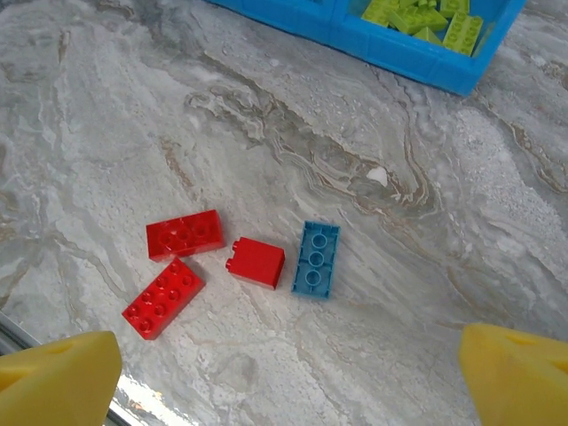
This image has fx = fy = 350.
Operator: Which side is the long red lego seen at x=176, y=286 on compared to the light blue lego seen at x=320, y=237 in the image, right or left?
Robot: left
Operator: if the fingers only open to 0.07 m, is the short red lego seen at x=257, y=262 narrow enough for them? Yes or no?
Robot: yes
Operator: Does the light blue lego seen at x=320, y=237 measure less than 0.05 m in width? Yes or no?
Robot: yes
Operator: Is the width of the long red lego seen at x=176, y=286 small enough for fingers that open to 0.013 m? Yes or no?
Robot: no
Operator: Relative to the light blue lego seen at x=320, y=237, where is the short red lego seen at x=257, y=262 along the camera's left/right, up/down and forward/back axes?
Robot: left: 0.053 m / down: 0.019 m / back: 0.016 m
